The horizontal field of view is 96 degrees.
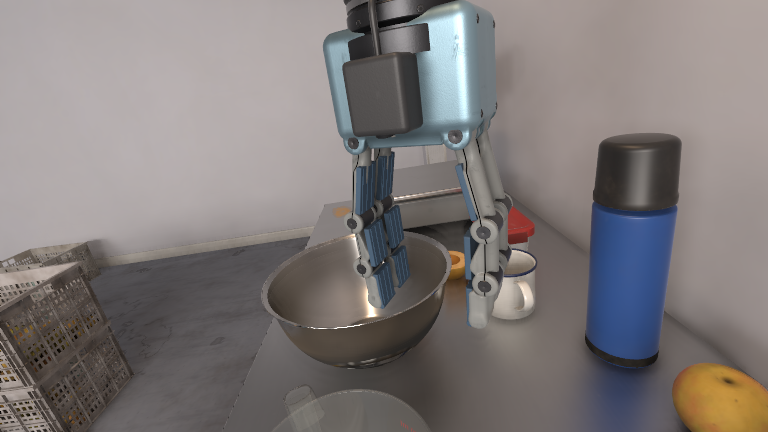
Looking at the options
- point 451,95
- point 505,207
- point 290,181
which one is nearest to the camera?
point 451,95

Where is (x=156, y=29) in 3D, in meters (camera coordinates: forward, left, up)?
(2.901, 1.892, 1.551)

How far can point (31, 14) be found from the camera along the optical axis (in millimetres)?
2844

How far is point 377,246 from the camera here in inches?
9.35

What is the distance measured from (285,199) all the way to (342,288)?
9.737 ft

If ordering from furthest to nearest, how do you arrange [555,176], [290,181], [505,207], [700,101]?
[290,181] → [555,176] → [700,101] → [505,207]

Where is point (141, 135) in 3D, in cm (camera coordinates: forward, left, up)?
(318.1, 221.1, 73.4)

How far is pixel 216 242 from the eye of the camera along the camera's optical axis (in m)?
3.531

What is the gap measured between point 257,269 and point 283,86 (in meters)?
1.611

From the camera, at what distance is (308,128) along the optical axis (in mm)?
3195

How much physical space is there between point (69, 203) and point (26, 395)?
8.665 ft

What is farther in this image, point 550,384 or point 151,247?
point 151,247

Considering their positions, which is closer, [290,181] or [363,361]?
[363,361]

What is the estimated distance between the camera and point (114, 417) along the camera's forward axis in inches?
65.23

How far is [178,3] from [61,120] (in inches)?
59.89

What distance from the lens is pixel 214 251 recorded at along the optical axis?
3.536 metres

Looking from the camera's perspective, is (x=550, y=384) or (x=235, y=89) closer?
(x=550, y=384)

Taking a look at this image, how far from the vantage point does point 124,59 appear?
116.94 inches

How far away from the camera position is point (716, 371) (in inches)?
12.45

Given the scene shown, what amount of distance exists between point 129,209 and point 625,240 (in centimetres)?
409.8

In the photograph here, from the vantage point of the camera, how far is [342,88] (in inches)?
7.64

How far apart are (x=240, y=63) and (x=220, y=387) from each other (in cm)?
254.4

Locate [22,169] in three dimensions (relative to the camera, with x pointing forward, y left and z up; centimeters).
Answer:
(325.7, 337.5, 43.4)
